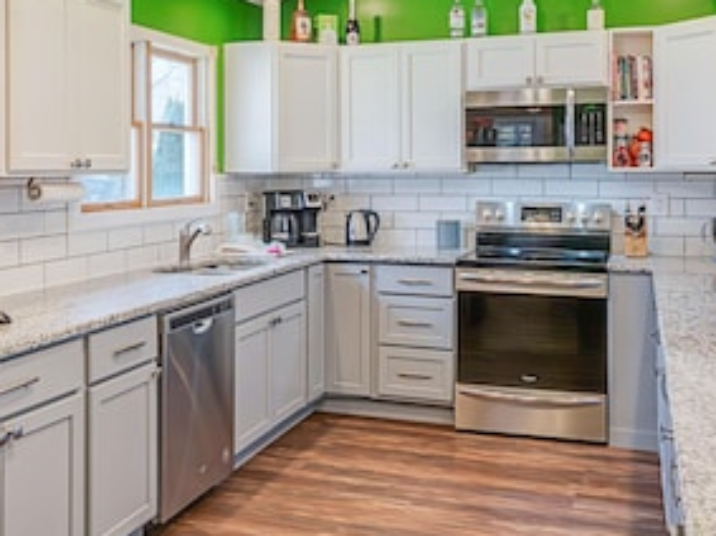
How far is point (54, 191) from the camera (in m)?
3.287
